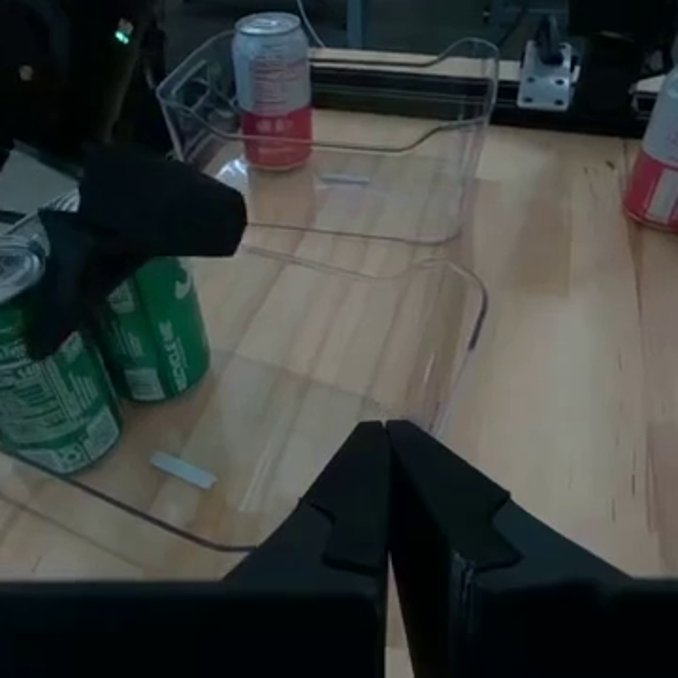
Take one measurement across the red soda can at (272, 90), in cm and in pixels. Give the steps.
Physical size ≈ 6.3 cm
Edges: (237, 93), (310, 88)
Size in the image = sqrt((310 - 237)^2 + (93 - 88)^2) = 73 px
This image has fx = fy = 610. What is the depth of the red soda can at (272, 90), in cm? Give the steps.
Depth = focal length * physical size / size in the image = 610 * 6.3 / 73 = 52.6 cm
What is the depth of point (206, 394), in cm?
38.2
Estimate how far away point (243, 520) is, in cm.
31.8
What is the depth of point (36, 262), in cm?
26.9
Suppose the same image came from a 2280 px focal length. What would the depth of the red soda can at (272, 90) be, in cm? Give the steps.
Depth = focal length * physical size / size in the image = 2280 * 6.3 / 73 = 196.8 cm
